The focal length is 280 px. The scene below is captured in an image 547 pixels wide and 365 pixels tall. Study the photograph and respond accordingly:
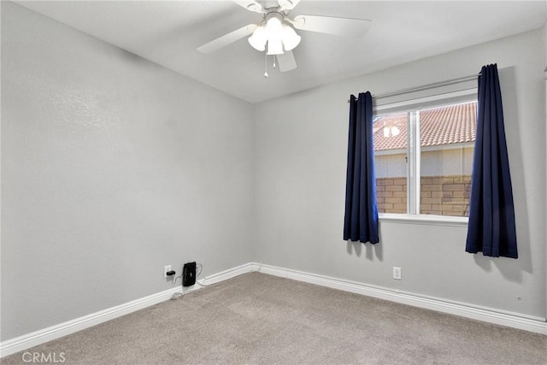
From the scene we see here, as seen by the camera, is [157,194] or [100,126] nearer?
[100,126]

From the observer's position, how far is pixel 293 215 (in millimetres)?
3529

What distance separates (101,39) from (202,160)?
1.44m

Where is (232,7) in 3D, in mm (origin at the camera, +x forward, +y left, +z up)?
(1924, 286, 1207)

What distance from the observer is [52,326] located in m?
2.04

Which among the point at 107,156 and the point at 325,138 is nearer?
the point at 107,156

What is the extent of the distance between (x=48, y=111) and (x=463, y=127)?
344 cm

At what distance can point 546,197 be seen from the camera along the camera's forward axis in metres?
2.13

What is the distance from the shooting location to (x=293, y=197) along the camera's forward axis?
353 centimetres

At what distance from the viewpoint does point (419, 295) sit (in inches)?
104

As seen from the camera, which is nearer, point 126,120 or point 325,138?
point 126,120

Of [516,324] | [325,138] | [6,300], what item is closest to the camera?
[6,300]

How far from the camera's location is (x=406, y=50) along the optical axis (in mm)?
2484

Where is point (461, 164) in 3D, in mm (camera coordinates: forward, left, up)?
(2551, -1714, 164)

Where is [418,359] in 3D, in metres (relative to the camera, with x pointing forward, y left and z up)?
(1.82, -0.94, -1.15)

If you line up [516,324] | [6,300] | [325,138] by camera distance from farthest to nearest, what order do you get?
[325,138] → [516,324] → [6,300]

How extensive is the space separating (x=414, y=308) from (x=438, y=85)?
2072mm

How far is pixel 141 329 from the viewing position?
220cm

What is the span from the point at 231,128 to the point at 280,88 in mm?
812

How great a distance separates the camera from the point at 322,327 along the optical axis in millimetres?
2230

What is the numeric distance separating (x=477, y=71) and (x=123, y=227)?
337 centimetres

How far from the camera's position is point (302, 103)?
3.46 m

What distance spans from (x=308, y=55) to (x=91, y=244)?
2.49 metres
